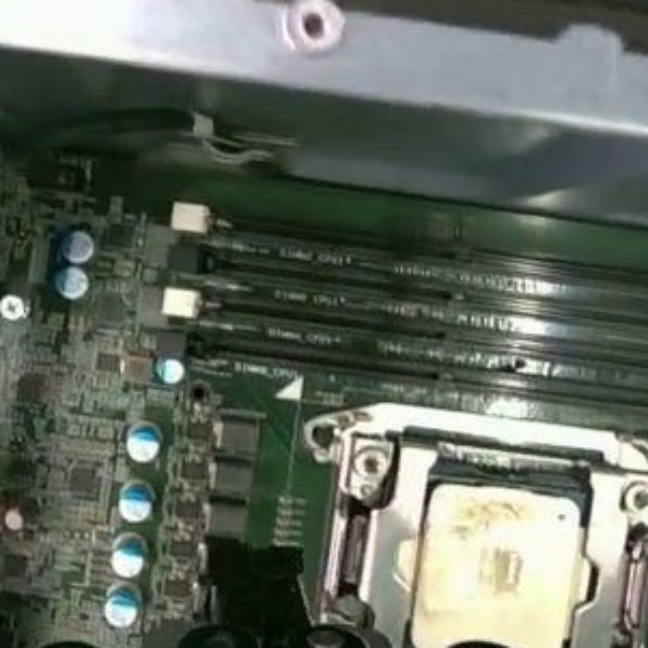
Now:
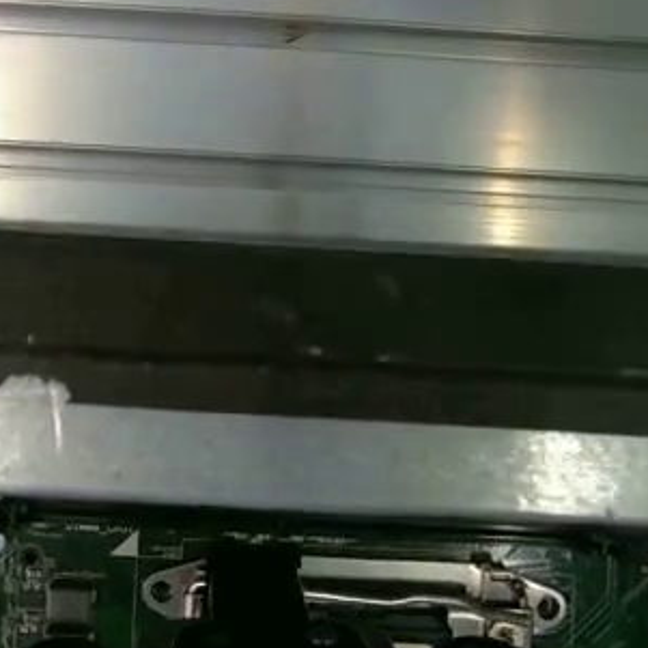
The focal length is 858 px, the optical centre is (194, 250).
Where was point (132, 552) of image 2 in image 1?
[295, 395]
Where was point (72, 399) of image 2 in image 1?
[626, 49]
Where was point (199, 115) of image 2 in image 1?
out of view
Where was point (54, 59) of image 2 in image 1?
out of view
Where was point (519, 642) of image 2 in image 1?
out of view
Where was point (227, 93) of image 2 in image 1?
out of view
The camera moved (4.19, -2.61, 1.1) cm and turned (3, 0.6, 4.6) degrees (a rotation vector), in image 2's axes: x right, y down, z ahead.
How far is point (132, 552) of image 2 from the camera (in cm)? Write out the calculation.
In image 1: (295, 395)
Lens distortion: small
Corrected for the turn = (295, 395) rotated by (-3, -0.6, -4.6) degrees = (300, 433)
Disparity in x = 300 − 132 = 168 px
Pixels from centre = 300 − 194 = 106 px
Depth = (focal length × move right − pixels from centre × move ahead) ÷ disparity = (858 × 4.19 − 106 × 1.1) ÷ 168 = (3595.02 − 116.6) ÷ 168 = 3478.42 ÷ 168 = 20.7 cm
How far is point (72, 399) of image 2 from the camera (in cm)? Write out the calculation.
In image 1: (626, 49)
Lens distortion: small
Corrected for the turn = (626, 49) rotated by (-3, -0.6, -4.6) degrees = (594, 64)
Disparity in x = 594 − 72 = 522 px
Pixels from centre = 594 − 194 = 400 px
Depth = (focal length × move right − pixels from centre × move ahead) ÷ disparity = (858 × 4.19 − 400 × 1.1) ÷ 522 = (3595.02 − 440) ÷ 522 = 3155.02 ÷ 522 = 6.0 cm
